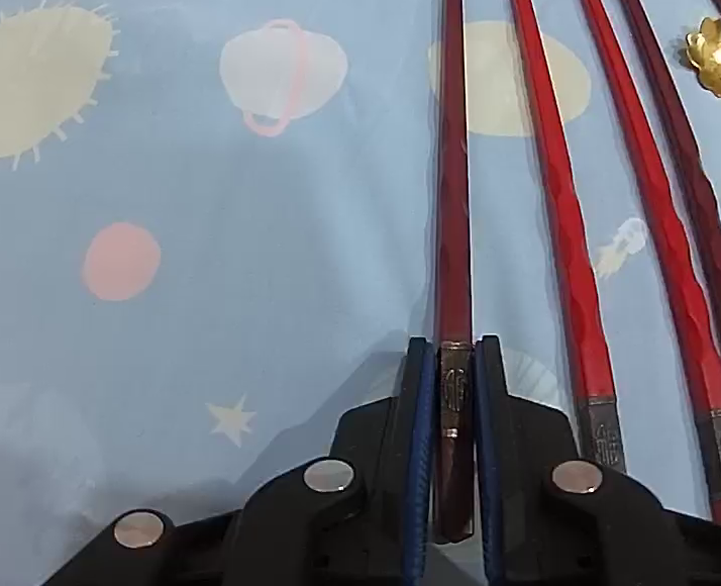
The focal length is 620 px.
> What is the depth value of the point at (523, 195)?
146 millimeters
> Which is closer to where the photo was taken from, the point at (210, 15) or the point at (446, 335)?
the point at (446, 335)
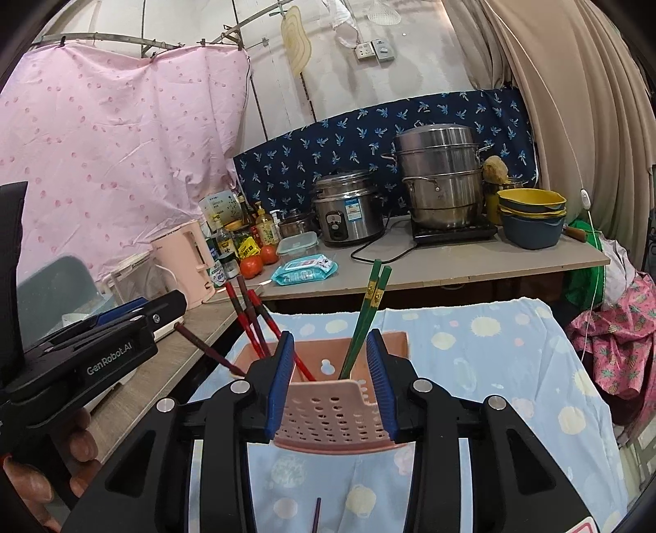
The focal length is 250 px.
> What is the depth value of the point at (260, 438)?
64 millimeters
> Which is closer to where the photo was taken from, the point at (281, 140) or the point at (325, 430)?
the point at (325, 430)
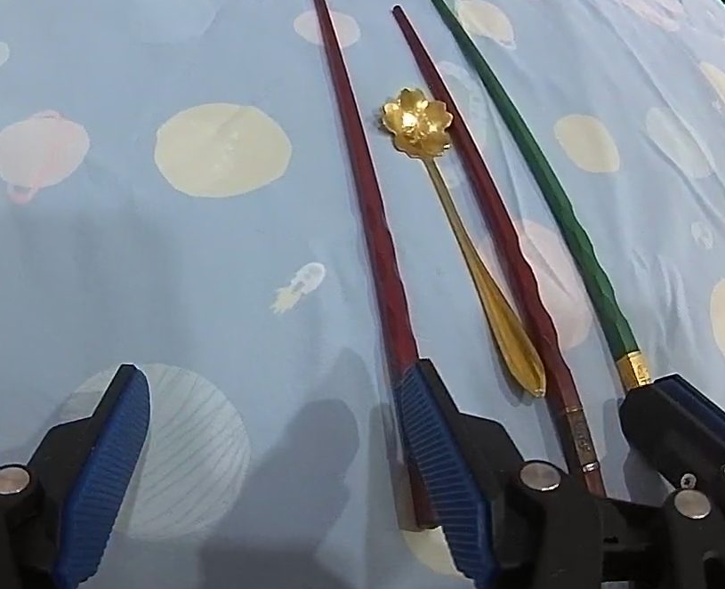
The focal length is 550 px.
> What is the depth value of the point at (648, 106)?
253 millimeters
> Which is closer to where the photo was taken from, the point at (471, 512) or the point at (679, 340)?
the point at (471, 512)
